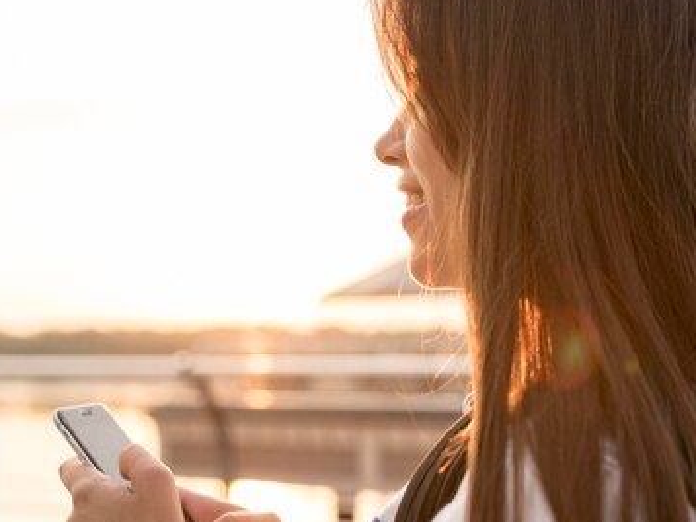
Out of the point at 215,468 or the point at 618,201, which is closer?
the point at 618,201

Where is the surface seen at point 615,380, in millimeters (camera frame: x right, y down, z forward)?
(242, 109, 1233)

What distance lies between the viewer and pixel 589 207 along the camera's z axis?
4.35 ft

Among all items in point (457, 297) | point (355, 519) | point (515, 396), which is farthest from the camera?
point (355, 519)

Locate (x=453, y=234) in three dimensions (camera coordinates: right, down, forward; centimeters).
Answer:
(11, -3, 143)

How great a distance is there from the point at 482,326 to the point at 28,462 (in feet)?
23.0

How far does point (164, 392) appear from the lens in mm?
7448

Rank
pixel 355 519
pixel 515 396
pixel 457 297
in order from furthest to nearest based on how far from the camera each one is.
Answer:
pixel 355 519
pixel 457 297
pixel 515 396

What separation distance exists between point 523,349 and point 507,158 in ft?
0.65

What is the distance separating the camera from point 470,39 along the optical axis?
4.68ft

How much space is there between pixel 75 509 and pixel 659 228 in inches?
32.5

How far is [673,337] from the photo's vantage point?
1331mm

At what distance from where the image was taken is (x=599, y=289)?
129 cm

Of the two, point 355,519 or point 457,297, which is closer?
point 457,297

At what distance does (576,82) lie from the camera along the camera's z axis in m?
1.37

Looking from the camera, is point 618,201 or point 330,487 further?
point 330,487

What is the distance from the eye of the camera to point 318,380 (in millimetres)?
8133

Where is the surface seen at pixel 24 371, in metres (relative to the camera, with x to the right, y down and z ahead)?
(-1.80, 0.61, 7.63)

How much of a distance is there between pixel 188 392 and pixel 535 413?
6252 mm

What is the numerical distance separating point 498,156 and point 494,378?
23cm

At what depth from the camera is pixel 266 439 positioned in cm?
784

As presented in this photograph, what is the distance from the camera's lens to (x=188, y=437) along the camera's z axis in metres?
7.72

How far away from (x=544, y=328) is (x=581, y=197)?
14 centimetres
